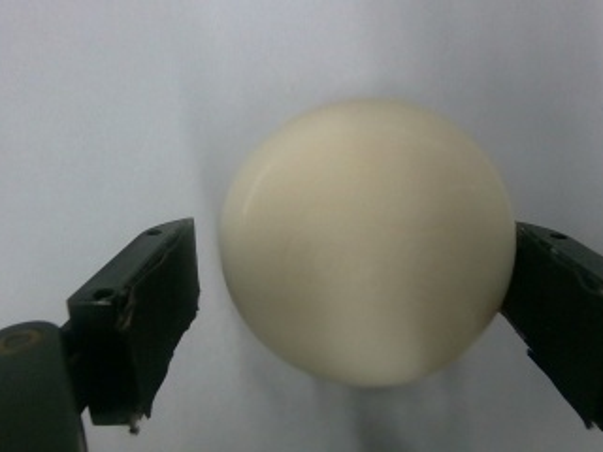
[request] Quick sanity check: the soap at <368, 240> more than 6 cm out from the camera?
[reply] yes
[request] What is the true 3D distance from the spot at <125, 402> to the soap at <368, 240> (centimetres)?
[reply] Approximately 5.2 cm.
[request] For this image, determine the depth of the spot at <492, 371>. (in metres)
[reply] Depth: 0.126 m.
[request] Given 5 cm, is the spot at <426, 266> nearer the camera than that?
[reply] no
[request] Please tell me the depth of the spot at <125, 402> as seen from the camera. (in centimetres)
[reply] About 6.6 cm from the camera.
